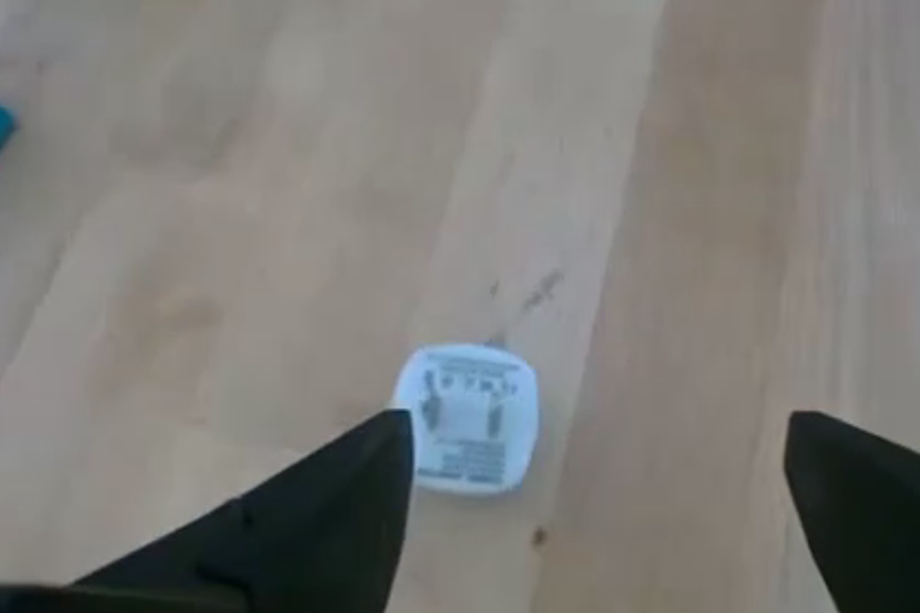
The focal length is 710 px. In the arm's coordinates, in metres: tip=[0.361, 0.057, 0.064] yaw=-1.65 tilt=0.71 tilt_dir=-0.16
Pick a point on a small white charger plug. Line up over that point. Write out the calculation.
Small white charger plug: at (466, 418)
Spot straight below the gripper: (560, 483)
Error right in the image: about -0.022 m
Error up in the image: about 0.009 m
Image right, in the arm's axes = (cos(yaw), sin(yaw)) = (cos(-1.65), sin(-1.65)) = (-0.079, -0.997)
Image up, in the arm's axes = (-sin(yaw), cos(yaw)) = (0.997, -0.079)
Move = error right * image right + error up * image up = -0.022 * (-0.079, -0.997) + 0.009 * (0.997, -0.079) = (0.011, 0.021) m
New position = tip + move = (0.361, 0.057) + (0.011, 0.021) = (0.372, 0.078) m
Distance to move = sqrt(0.011^2 + 0.021^2) = 0.024 m
Lined up before moving (within 0.02 m)? 0.024 >= 0.02, so no
